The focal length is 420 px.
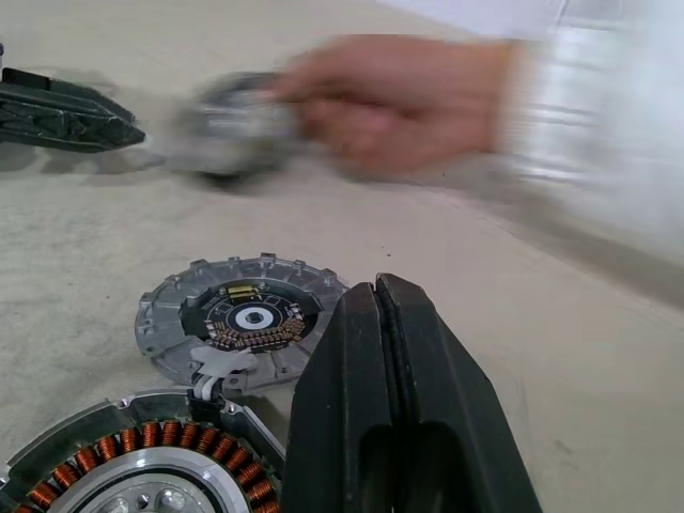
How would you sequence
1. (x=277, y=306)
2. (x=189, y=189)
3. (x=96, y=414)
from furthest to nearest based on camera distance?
(x=189, y=189)
(x=277, y=306)
(x=96, y=414)

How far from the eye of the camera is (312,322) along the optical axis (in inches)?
6.38

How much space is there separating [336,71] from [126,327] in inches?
6.25

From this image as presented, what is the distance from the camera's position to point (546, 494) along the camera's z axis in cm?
13.2

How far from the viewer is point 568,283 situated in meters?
0.201

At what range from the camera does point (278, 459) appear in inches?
4.59

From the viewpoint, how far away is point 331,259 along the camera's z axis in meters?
0.191

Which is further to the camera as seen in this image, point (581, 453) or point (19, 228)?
point (19, 228)

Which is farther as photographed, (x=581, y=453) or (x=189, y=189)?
(x=189, y=189)

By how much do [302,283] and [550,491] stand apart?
112 millimetres

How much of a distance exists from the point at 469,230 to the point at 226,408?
15.3 centimetres

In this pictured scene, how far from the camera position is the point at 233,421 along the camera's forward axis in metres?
0.124

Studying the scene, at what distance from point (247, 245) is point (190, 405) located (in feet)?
0.289

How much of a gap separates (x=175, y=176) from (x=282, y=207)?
0.066 m

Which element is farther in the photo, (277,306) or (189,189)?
(189,189)

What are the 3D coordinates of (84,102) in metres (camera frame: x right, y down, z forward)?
(-0.133, -0.082, 0.219)

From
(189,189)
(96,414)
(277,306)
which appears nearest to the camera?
(96,414)

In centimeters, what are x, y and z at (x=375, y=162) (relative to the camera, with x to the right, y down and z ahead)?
(2.2, -5.4, 23.9)

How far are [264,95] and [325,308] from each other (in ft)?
0.447

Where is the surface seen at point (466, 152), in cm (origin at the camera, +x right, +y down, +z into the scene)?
(7.0, -5.7, 22.8)

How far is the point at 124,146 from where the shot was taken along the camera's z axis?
9.36 inches

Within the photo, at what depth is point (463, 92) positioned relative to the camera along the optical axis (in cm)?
20.8

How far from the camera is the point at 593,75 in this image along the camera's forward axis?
0.173m
